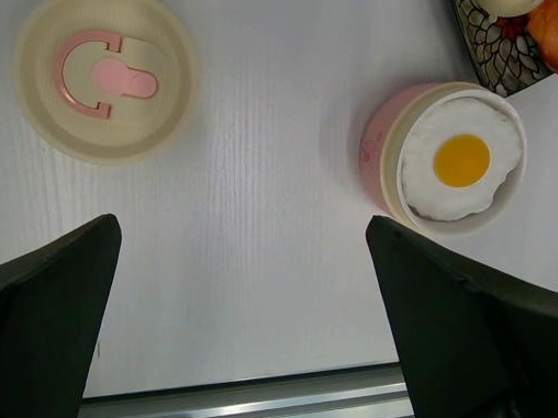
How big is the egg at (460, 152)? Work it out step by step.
True size ~ 9.1 cm
Endpoints: (419, 214), (491, 107)
Size in the image = sqrt((491 - 419)**2 + (214 - 107)**2) = 129 px
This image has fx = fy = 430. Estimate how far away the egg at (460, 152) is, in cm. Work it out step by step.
Distance from the camera = focal length * true size / size in the image = 430 * 9.1 / 129 = 30.3 cm
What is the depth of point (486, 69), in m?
0.33
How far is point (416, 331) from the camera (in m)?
0.11
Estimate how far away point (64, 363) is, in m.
0.10
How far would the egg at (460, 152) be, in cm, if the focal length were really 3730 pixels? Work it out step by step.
Distance from the camera = focal length * true size / size in the image = 3730 * 9.1 / 129 = 263.1 cm
